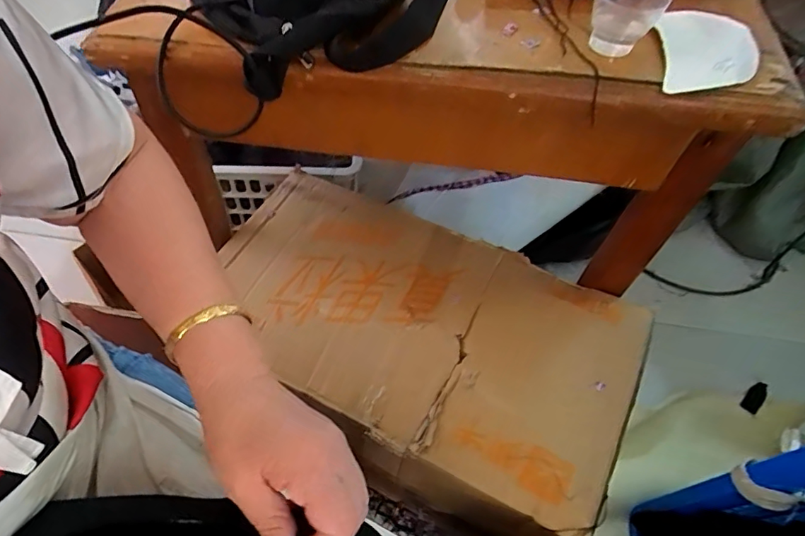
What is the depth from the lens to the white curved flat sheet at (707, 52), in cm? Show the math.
Edges: (662, 51), (759, 52)
Physical span parallel to the image plane ≈ 8.4 cm
Span in pixels = sqrt((759 - 662)^2 + (52 - 51)^2) = 97 px
Focal length ≈ 500 px
Depth = focal length * physical span / span in pixels = 500 * 8.4 / 97 = 43.3 cm
